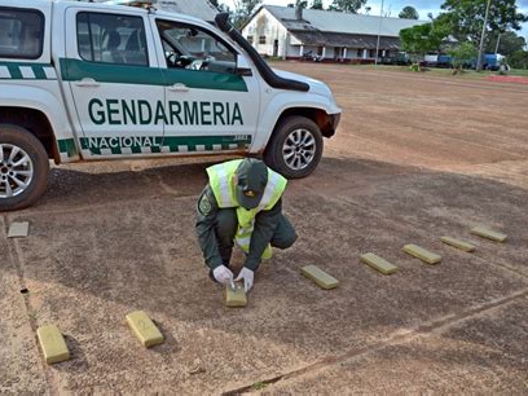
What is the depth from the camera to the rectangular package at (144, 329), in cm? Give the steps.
Edges: (132, 311), (157, 345)
Actual size across the view ≈ 24.1 cm
Apparent size = √((157 − 132)² + (345 − 311)²) = 42 px
Focal length ≈ 490 px
Depth = focal length × actual size ÷ apparent size = 490 × 24.1 ÷ 42 = 281.2 cm
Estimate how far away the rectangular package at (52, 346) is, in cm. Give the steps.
Edges: (47, 325), (58, 362)
Actual size across the view ≈ 21.4 cm
Apparent size = √((58 − 47)² + (362 − 325)²) = 39 px
Depth = focal length × actual size ÷ apparent size = 490 × 21.4 ÷ 39 = 268.9 cm
